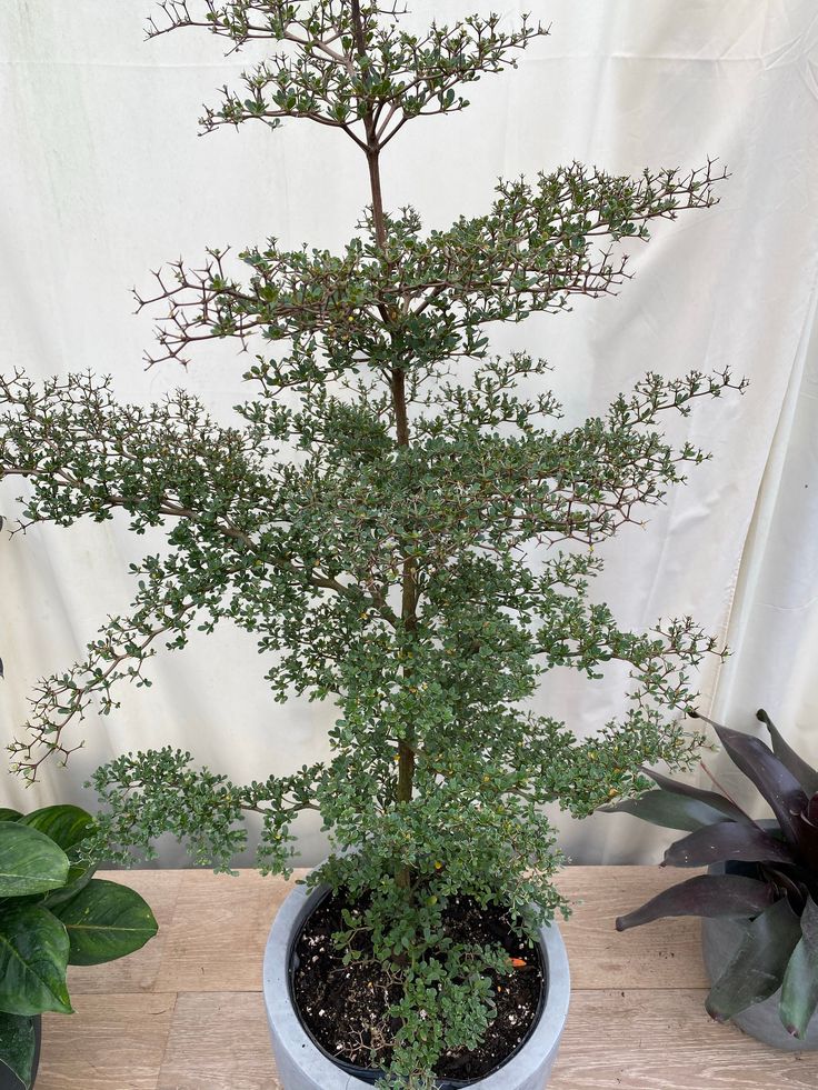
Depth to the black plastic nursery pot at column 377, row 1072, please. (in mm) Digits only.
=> 1193
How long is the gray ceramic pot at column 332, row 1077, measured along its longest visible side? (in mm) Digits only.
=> 314
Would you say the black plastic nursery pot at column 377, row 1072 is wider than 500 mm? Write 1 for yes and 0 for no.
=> 0
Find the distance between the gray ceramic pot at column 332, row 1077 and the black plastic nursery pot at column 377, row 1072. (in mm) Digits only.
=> 48
